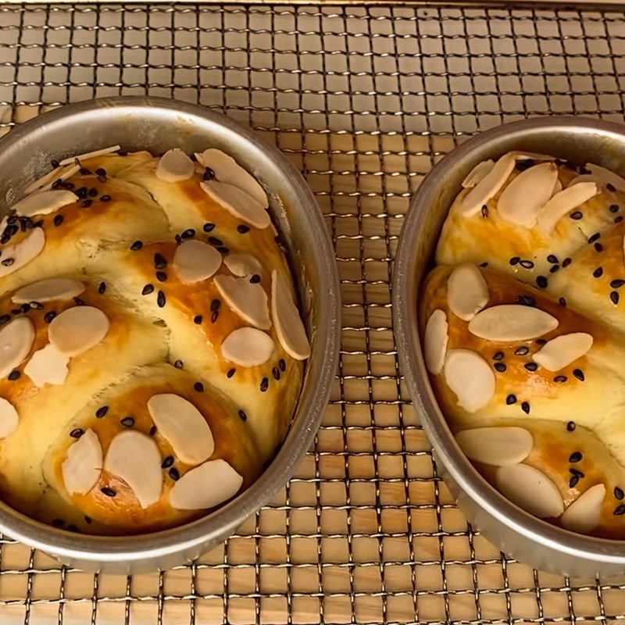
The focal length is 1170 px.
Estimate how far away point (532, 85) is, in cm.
37.9
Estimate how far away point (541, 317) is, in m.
0.289
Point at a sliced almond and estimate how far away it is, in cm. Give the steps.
Position in the image: (512, 323)
Opposite edges: (469, 324), (558, 321)
Span in the image = sqrt((558 - 469)^2 + (324 - 321)^2) = 89 px
Actual span ≈ 2.2 cm
Distance from the camera = focal length * actual span / span in the image = 1170 * 2.2 / 89 = 28.9 cm
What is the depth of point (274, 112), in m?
0.362
